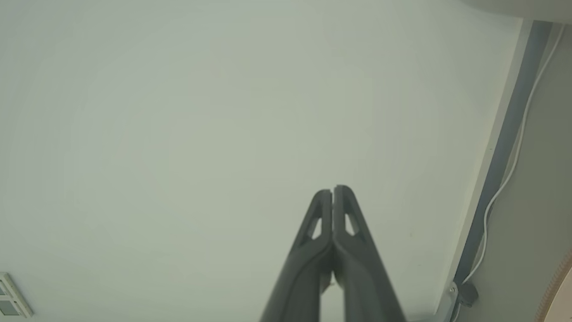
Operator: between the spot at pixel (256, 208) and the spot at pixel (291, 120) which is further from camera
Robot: The spot at pixel (256, 208) is farther.
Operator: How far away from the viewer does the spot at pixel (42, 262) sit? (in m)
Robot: I'd say 0.829 metres.
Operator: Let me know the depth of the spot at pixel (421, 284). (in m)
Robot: Somewhere near 0.915 metres.
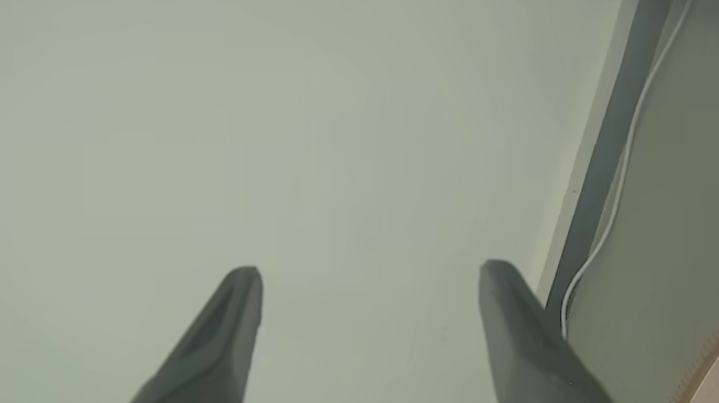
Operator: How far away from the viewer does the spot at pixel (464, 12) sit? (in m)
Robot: I'd say 0.636 metres.
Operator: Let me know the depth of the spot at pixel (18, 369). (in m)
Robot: Somewhere near 0.724 metres.
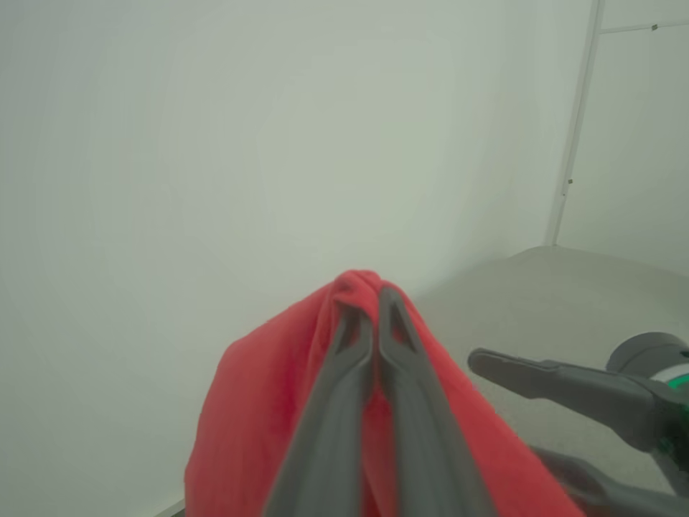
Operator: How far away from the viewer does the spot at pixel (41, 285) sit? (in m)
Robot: I'd say 0.418 metres.
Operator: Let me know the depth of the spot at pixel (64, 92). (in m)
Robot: Somewhere near 0.387 metres.
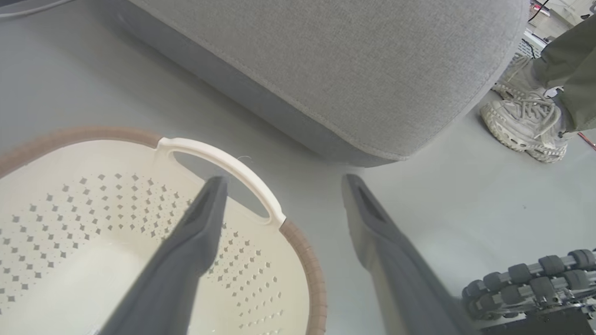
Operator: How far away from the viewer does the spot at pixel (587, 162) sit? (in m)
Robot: I'd say 1.101 metres.
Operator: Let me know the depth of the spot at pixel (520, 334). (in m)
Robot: Somewhere near 0.342 metres.
